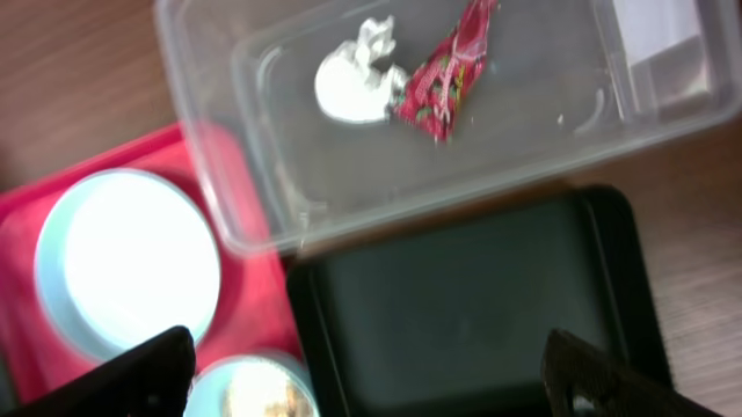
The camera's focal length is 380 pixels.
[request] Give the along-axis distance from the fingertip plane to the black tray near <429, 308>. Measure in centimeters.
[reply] 19.3cm.
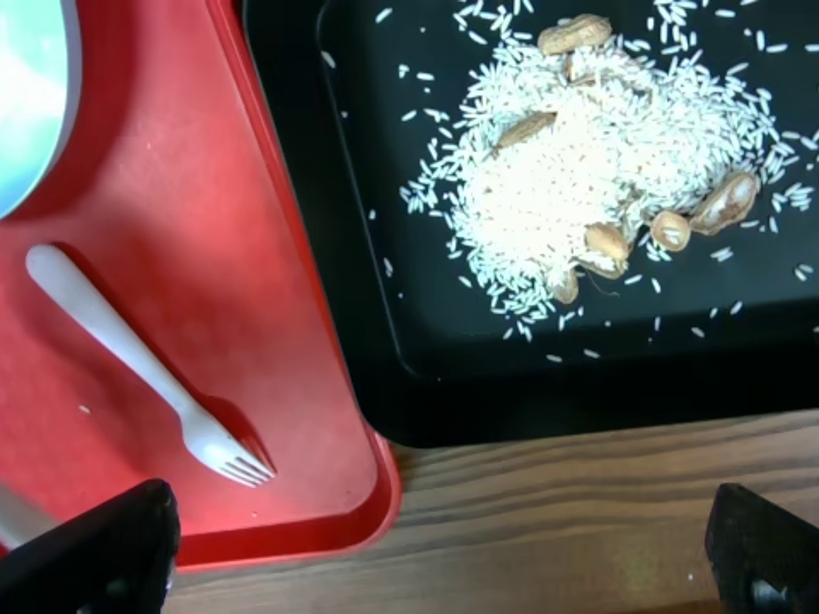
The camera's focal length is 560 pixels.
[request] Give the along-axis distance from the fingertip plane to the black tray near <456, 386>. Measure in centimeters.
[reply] 14.7cm.
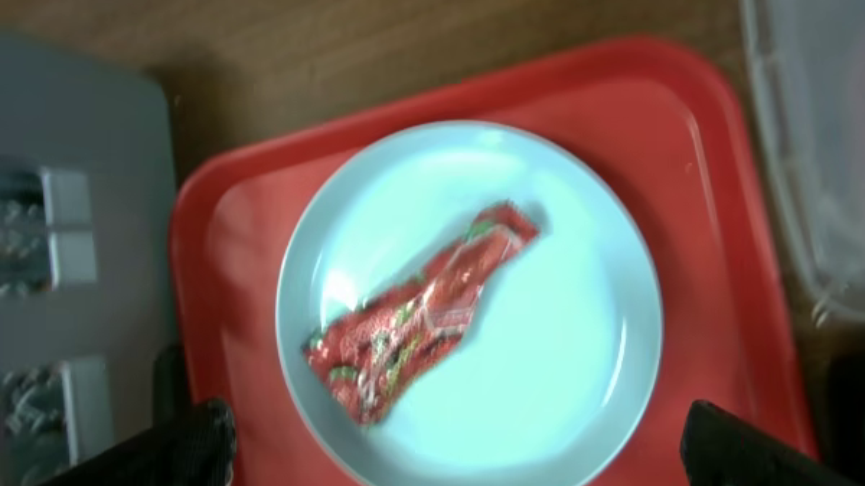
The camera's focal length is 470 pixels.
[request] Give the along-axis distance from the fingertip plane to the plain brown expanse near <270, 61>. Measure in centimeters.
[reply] 21.9cm.
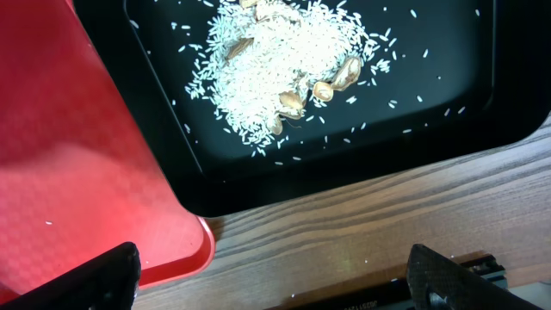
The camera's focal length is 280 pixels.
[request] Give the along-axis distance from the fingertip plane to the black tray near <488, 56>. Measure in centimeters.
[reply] 14.2cm.
